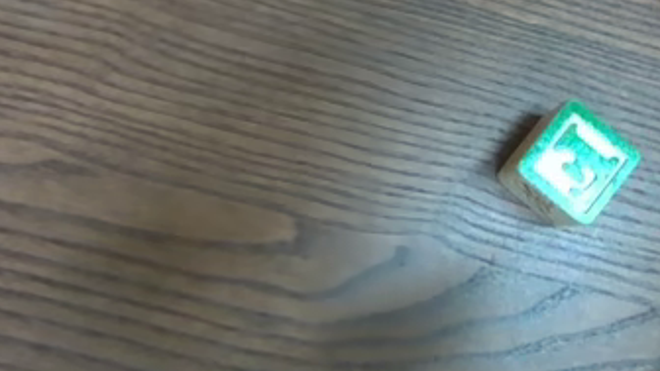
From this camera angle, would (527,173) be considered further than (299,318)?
No

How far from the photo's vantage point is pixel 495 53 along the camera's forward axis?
0.748 feet

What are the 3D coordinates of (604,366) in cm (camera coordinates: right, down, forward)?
(9.8, 6.5, 21.5)

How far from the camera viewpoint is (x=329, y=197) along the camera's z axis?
8.93 inches

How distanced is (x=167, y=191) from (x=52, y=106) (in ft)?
0.159

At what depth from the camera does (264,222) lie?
0.746 ft

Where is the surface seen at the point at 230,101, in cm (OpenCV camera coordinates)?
(-3.3, -2.9, 23.2)

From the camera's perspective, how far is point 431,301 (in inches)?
8.71

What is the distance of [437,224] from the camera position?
0.224 meters

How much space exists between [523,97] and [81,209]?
0.158m

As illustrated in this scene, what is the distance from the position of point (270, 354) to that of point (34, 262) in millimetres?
84

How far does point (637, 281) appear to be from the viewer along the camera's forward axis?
0.712 feet

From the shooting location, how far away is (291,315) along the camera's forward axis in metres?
0.224

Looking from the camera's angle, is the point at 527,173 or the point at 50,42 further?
the point at 50,42

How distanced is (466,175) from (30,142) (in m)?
0.149

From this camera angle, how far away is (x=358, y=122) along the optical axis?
0.229 m

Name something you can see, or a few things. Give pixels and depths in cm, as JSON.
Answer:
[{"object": "green-faced cube", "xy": [574, 165], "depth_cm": 19.2}]
